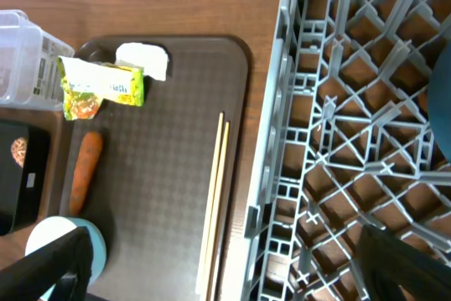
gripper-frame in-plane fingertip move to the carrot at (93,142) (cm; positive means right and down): [-20.3, 8.6]
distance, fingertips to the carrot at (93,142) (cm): 37.2
